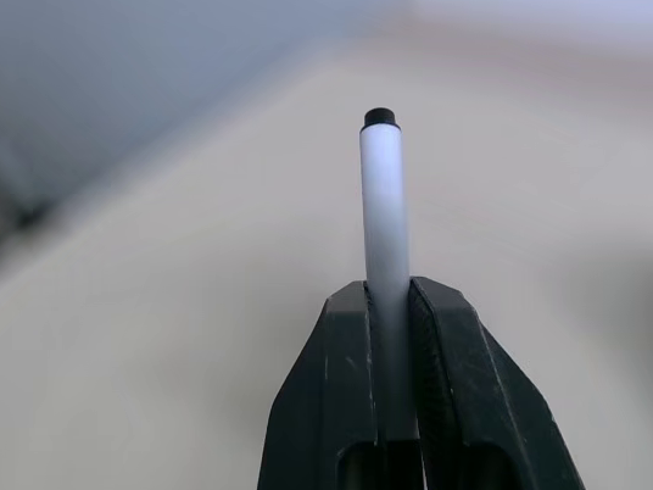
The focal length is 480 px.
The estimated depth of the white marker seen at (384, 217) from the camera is 9 cm.
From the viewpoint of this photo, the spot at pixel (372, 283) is 9 cm away.
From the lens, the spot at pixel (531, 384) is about 6 cm away.
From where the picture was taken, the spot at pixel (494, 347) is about 7 cm away.
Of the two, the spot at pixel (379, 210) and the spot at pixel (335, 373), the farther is the spot at pixel (379, 210).
